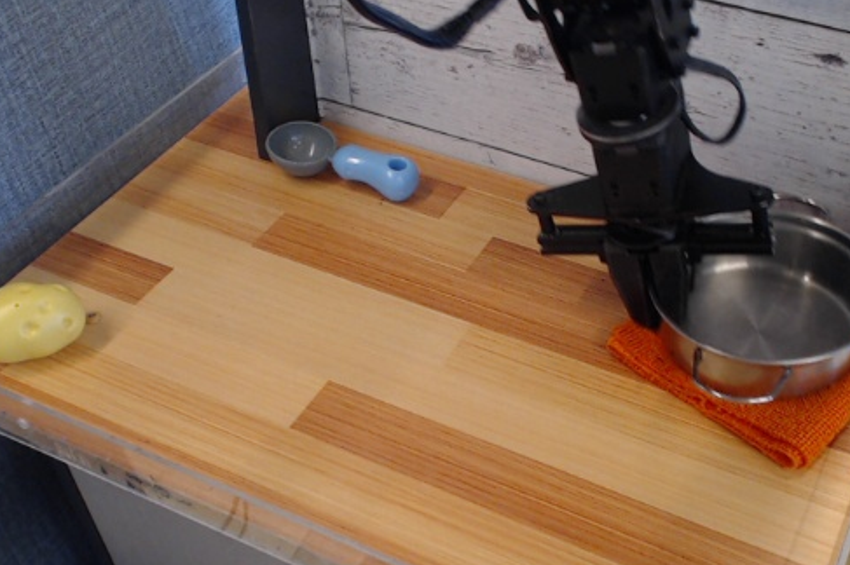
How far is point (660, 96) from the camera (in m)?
0.401
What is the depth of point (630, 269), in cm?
45.6
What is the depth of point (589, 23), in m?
0.394
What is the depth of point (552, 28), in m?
0.383
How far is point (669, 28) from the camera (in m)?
0.376
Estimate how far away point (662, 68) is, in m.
0.393
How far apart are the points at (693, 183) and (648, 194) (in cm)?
2.6
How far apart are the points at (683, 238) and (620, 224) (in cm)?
2.8
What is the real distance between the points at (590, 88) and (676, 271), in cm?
9.4
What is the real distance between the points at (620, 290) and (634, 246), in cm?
2.4
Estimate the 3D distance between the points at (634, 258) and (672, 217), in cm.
2.9
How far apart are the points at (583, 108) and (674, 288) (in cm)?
9.5
